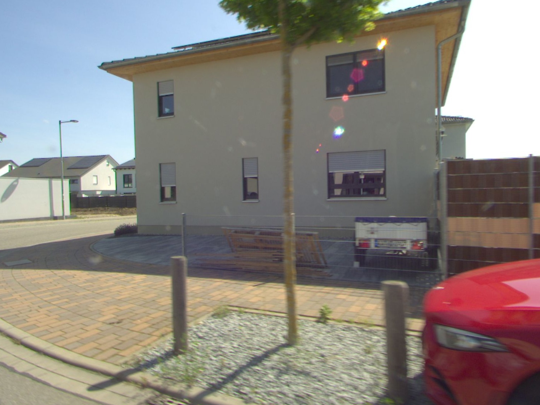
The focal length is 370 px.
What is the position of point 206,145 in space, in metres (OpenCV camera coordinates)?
(-2.08, -1.81, 12.51)

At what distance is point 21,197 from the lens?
2373 cm

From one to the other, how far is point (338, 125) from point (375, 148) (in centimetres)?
123

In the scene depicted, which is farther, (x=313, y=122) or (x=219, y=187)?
(x=219, y=187)

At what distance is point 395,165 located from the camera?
33.5ft

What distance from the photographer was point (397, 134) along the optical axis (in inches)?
401

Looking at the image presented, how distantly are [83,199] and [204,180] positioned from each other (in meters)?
36.7

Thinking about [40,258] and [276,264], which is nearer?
[276,264]

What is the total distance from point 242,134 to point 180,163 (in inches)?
98.3

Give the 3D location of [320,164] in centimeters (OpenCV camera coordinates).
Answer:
(150, -108, 1105)

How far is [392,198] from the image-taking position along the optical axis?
33.7 feet

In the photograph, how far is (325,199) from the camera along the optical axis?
11025 mm

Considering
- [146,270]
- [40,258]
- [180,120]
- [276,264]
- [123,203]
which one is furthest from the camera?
[123,203]

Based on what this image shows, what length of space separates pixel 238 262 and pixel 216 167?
18.7ft

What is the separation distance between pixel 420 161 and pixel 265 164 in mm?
4551

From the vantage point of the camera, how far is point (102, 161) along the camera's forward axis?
65484mm

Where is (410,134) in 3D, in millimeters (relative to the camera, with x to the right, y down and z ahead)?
(3818, -1788, 10046)

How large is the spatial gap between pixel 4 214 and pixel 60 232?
326 inches

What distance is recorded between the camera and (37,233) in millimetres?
16495

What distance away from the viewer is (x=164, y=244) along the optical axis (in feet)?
36.1

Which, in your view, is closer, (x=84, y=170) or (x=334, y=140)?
(x=334, y=140)

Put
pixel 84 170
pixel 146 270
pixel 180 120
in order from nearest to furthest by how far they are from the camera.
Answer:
pixel 146 270 < pixel 180 120 < pixel 84 170

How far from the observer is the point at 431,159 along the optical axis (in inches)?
388
